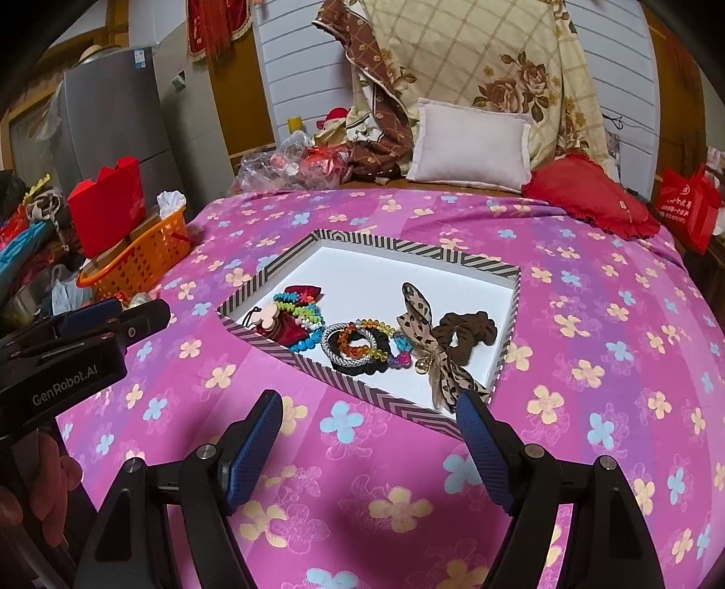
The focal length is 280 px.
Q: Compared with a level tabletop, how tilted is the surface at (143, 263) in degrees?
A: 80
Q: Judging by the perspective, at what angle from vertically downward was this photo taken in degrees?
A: 52
